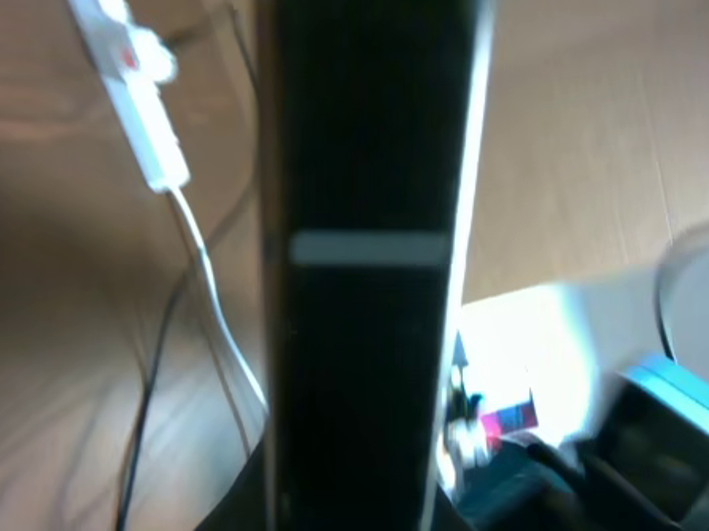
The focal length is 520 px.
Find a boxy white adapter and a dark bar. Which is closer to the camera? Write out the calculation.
Boxy white adapter: at (135, 62), depth: about 48.1 cm
Dark bar: at (372, 24), depth: about 4.2 cm
Compare the depths: 4.2 < 48.1
Closer: dark bar
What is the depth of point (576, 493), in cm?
18.7
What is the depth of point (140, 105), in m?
0.515
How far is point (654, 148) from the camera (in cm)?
84.5
